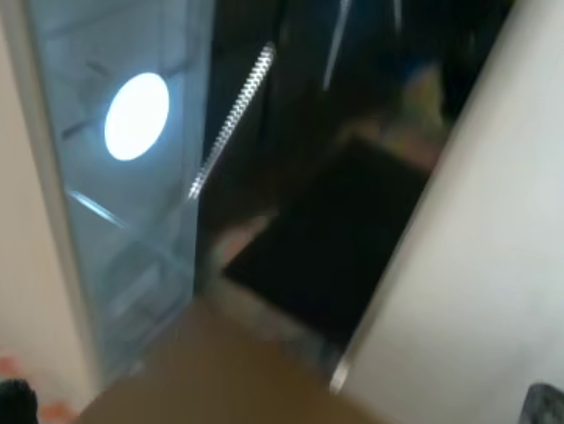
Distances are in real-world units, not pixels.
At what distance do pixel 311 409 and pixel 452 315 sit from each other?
0.44 meters

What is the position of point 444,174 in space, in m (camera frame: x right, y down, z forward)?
(0.226, -0.052, 0.711)

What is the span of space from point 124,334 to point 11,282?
0.29 m

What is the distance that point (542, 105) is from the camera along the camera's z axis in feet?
1.94

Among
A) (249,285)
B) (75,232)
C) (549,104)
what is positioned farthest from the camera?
(249,285)

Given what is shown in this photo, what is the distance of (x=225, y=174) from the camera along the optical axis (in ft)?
3.25

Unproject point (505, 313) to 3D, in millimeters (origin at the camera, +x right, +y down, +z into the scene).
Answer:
(345, 157, 784)

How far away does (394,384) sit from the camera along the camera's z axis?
1046 millimetres

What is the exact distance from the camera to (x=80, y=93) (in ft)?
2.42

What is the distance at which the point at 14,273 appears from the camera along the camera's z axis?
96.6 cm

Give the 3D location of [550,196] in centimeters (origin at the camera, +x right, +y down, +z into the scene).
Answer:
(34.0, -2.0, 64.3)

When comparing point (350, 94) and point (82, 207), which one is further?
point (82, 207)

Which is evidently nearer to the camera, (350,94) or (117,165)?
(350,94)

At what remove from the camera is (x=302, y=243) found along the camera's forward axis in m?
0.96

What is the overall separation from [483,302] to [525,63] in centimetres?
38.2

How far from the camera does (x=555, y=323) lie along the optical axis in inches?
29.22

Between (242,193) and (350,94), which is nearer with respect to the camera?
(350,94)

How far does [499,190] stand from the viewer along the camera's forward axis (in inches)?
26.73

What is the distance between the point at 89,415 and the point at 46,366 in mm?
248

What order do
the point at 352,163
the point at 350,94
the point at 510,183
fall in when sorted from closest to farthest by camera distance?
the point at 510,183
the point at 350,94
the point at 352,163

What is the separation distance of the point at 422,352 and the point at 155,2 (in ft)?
2.47

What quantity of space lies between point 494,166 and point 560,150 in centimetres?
8.0

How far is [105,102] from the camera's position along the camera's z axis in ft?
2.57
